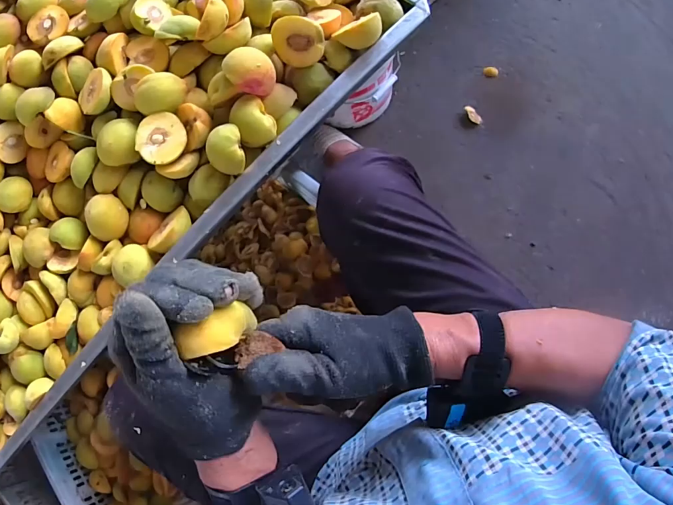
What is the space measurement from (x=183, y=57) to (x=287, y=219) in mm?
372

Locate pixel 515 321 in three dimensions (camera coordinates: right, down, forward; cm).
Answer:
(13.8, 4.7, 28.4)

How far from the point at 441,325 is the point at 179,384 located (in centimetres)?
18.6

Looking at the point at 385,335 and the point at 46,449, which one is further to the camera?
the point at 46,449

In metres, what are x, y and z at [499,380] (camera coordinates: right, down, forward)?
(0.127, 0.090, 0.278)

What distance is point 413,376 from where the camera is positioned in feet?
0.894

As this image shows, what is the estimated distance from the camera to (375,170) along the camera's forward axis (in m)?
0.438

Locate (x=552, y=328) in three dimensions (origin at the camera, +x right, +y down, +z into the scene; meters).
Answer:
(0.167, 0.051, 0.273)

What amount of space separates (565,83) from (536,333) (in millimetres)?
900

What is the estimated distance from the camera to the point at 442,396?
31.1cm

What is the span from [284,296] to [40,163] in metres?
0.458

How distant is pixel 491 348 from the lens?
273mm

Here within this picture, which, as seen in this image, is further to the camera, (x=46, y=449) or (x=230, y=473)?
(x=46, y=449)

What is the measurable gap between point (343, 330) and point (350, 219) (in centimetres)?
17.2

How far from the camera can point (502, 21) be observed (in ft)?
2.904

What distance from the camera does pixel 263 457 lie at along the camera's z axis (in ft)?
0.914

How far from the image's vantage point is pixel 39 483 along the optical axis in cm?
67.9

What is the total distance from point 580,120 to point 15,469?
1624 mm

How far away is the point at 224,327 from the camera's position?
0.756 feet

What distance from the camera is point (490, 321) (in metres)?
0.291
